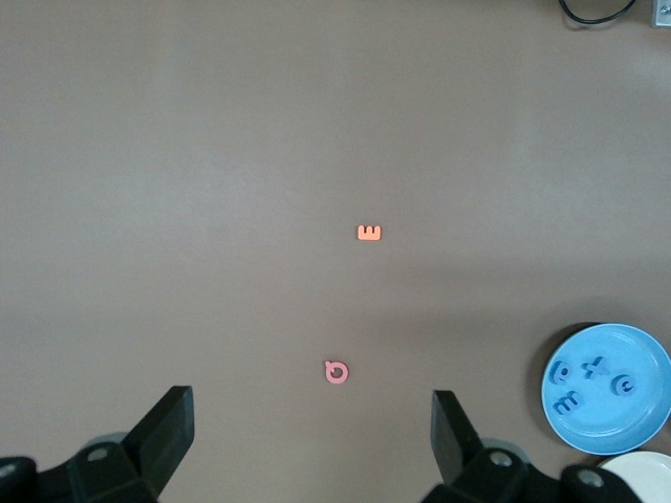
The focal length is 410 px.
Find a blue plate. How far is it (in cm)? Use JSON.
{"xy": [632, 421], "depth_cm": 61.6}
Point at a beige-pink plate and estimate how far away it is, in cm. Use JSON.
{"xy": [643, 477], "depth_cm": 62.3}
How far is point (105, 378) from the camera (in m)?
0.605
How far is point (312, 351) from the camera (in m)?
0.607
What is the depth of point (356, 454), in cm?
61.8
